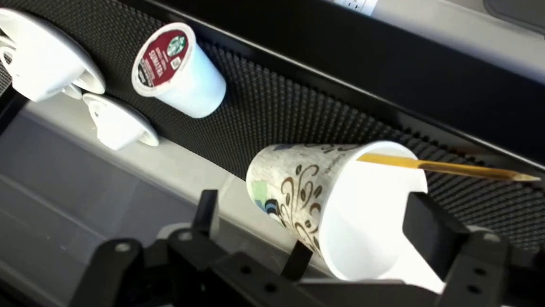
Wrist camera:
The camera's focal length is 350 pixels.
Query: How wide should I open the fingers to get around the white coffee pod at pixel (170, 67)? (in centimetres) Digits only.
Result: 4.5
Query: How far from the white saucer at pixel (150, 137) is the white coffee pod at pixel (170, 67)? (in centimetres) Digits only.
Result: 31.3
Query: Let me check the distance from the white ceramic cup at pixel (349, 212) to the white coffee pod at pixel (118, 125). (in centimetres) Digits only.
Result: 34.2
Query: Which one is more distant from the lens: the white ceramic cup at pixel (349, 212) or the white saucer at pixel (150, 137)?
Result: white saucer
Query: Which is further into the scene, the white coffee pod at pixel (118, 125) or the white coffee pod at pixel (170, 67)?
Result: white coffee pod at pixel (118, 125)
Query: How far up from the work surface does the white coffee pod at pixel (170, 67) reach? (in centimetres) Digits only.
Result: 4.8
